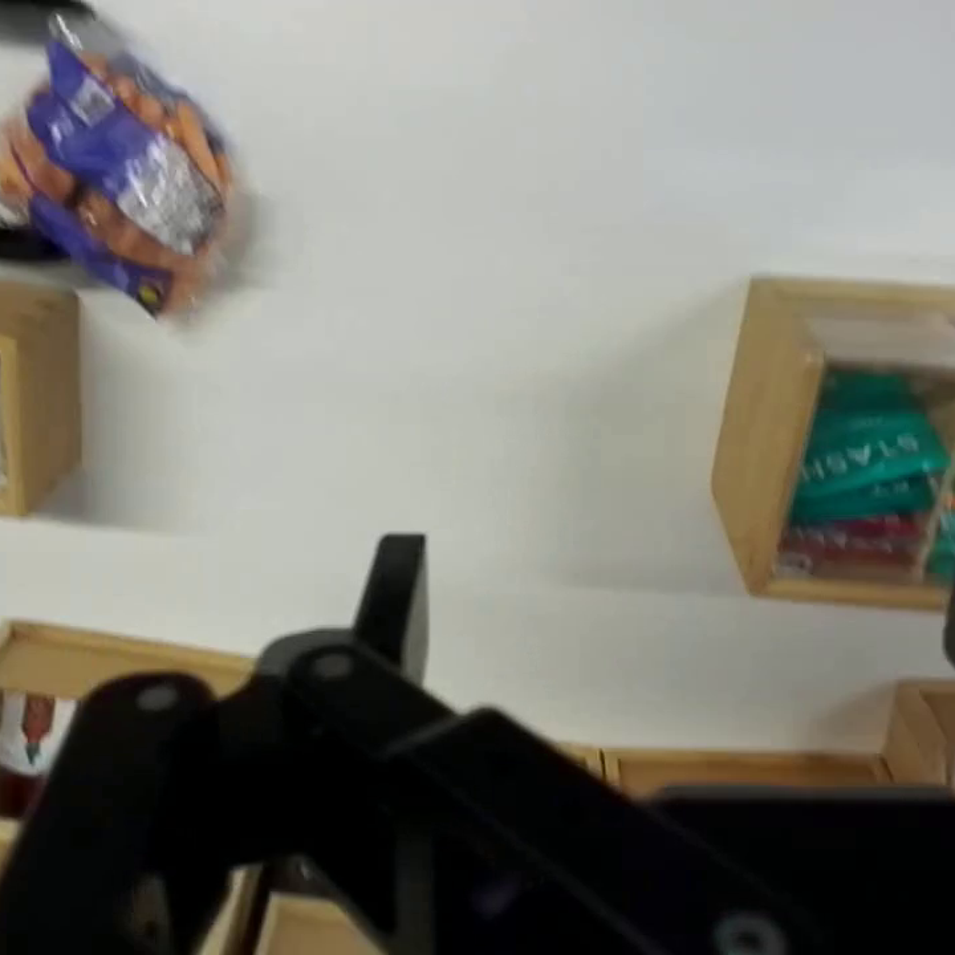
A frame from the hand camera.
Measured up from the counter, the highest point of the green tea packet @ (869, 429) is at 10.0 cm.
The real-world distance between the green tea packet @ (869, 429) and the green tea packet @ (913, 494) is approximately 3.5 cm.
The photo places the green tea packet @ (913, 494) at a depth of 39.4 cm.
